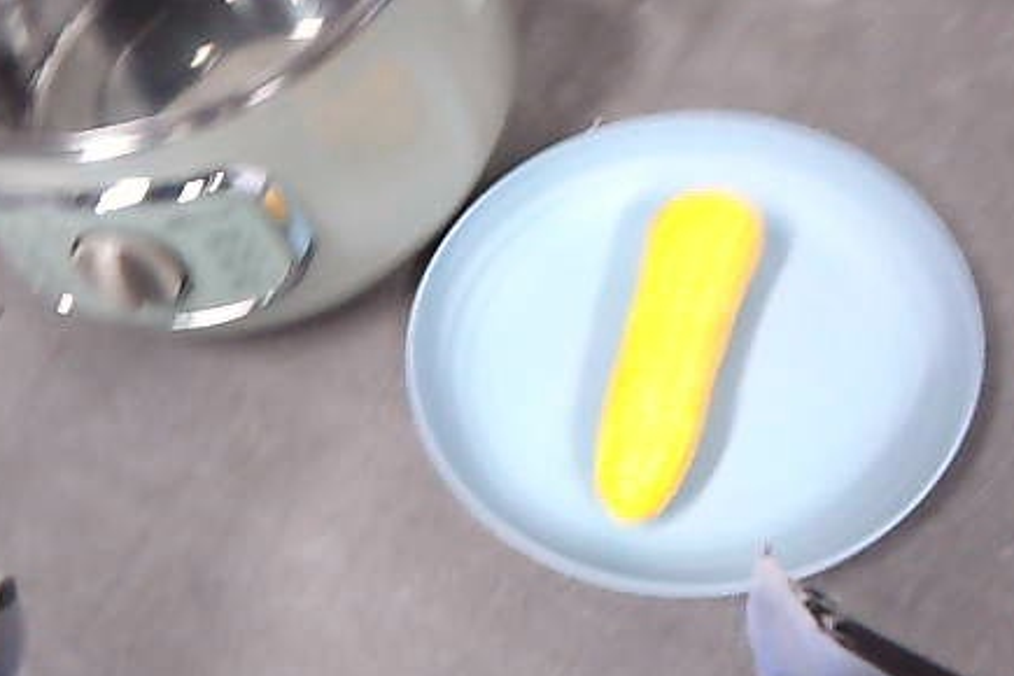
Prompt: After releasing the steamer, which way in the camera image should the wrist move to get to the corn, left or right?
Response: right

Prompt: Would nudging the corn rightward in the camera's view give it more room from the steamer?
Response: yes

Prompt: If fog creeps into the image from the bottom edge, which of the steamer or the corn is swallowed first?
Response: the corn

